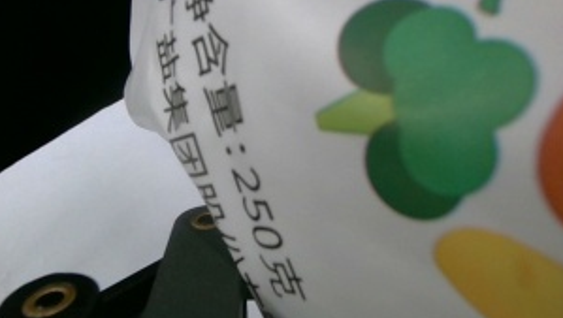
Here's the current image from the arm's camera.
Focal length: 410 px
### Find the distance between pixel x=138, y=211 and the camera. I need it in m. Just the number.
0.26

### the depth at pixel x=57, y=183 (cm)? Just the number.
31

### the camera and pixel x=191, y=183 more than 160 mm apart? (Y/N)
Y

